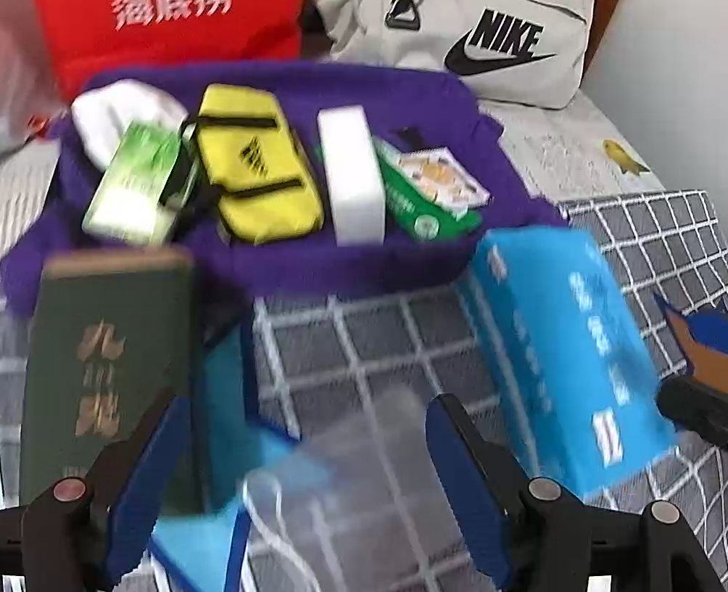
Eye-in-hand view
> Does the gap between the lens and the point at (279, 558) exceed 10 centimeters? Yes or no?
yes
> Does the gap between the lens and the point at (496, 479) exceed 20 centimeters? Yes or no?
no
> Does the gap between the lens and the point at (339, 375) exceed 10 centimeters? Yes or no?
yes
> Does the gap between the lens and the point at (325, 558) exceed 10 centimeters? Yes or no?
yes
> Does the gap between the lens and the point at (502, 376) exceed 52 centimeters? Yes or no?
no
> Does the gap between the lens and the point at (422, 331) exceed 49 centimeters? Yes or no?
no
